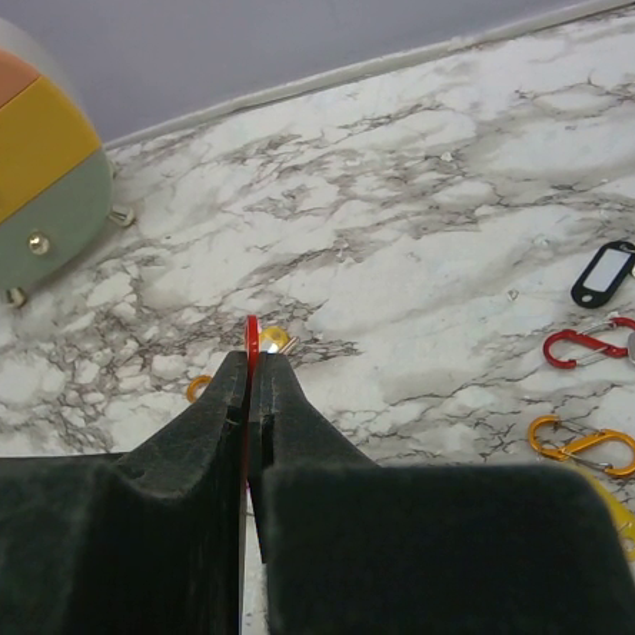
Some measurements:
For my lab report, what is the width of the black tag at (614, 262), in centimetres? ~2.1 cm
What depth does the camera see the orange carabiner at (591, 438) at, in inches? ~10.9 in
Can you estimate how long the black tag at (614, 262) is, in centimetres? ~4.7 cm
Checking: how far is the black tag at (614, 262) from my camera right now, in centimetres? ~32.7 cm
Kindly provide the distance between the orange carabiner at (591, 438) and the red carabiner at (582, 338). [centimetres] ~5.7 cm
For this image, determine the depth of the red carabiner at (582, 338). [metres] ~0.307 m
